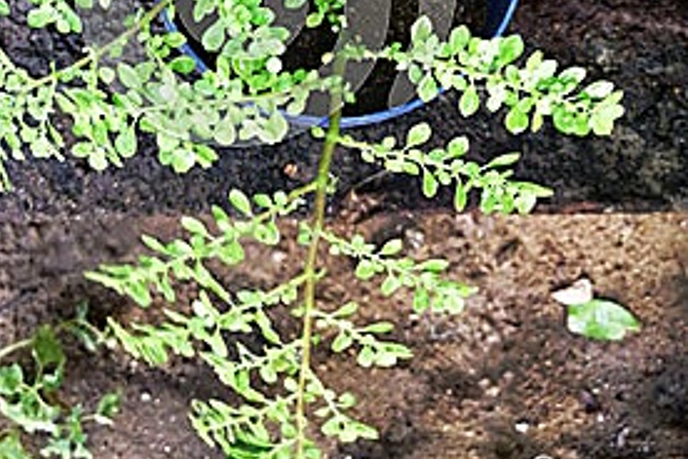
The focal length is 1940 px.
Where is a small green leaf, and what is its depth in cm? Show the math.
Location: (602, 320)
Edges: (569, 315), (639, 325)
Apparent size = sqrt((639 - 569)^2 + (325 - 315)^2) = 71 px
True size ≈ 4.5 cm
Distance = focal length * true size / apparent size = 1940 * 4.5 / 71 = 123.0 cm
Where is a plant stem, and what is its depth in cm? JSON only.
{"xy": [312, 250], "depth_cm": 95.7}
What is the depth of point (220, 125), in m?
0.94
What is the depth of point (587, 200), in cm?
114.2
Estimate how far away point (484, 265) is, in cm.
123.2
